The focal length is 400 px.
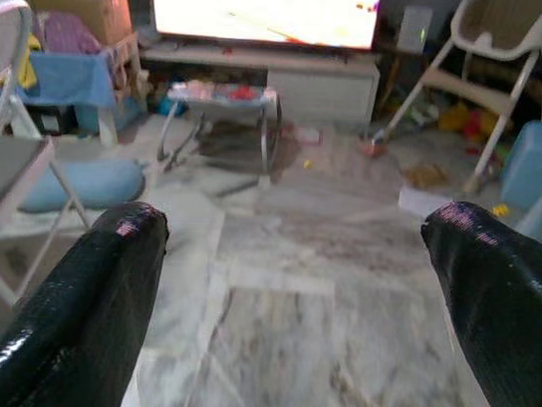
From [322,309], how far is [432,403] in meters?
0.352

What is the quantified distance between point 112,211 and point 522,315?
0.080 metres

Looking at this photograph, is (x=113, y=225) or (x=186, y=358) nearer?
(x=113, y=225)

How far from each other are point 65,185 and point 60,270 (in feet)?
4.102

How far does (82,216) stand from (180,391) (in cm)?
62.6

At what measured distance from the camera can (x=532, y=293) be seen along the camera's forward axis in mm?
66

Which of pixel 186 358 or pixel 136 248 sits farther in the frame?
pixel 186 358

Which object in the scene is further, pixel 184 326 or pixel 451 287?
pixel 184 326

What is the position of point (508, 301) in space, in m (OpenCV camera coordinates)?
(0.042, 0.017, 0.071)

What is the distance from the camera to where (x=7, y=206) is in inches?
33.23

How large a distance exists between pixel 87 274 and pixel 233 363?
1.017 metres

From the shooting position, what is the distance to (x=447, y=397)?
970 millimetres

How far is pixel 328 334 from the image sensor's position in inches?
42.91

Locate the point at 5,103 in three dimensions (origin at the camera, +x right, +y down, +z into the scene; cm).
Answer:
(-68.2, -25.8, 101.7)

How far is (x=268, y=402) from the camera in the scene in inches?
36.74

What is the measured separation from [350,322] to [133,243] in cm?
112.4

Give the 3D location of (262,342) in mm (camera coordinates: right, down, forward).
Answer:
(-23, 363, 1058)

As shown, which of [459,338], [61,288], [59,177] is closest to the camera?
[61,288]

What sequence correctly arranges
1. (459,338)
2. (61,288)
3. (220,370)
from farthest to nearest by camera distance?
(220,370) → (459,338) → (61,288)

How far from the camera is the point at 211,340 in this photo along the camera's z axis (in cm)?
105.4

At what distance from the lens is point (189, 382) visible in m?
0.960

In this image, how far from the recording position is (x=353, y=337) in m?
1.086

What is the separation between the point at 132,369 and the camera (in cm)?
8.1
